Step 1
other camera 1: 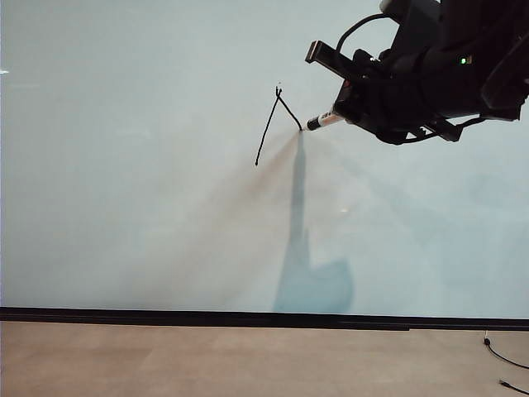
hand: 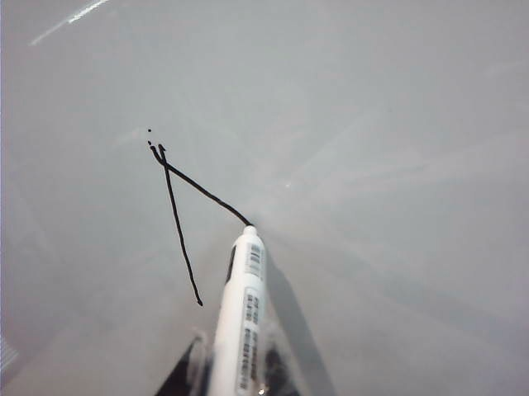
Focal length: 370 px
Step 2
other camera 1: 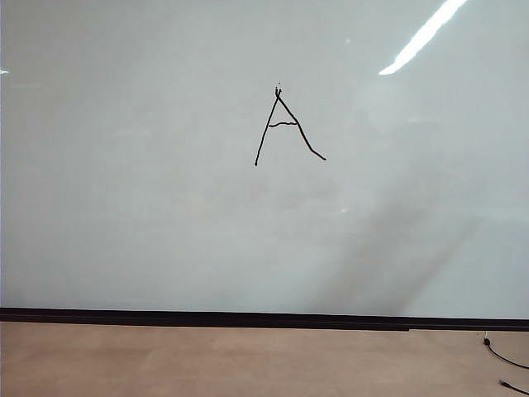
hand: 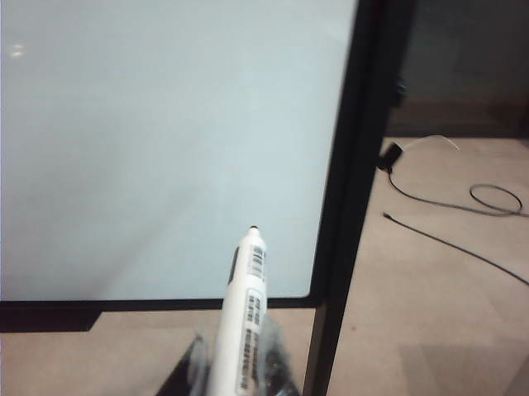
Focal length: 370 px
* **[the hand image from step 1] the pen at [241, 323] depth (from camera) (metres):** 0.108
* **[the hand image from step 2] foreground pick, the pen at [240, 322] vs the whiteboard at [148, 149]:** pen
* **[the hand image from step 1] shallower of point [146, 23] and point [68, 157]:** point [146, 23]
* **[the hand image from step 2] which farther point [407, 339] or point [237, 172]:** point [407, 339]
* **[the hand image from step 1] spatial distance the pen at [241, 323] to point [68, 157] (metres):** 0.174
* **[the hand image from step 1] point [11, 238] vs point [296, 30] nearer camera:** point [296, 30]
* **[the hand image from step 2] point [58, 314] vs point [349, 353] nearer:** point [58, 314]
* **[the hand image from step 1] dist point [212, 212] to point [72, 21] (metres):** 0.115
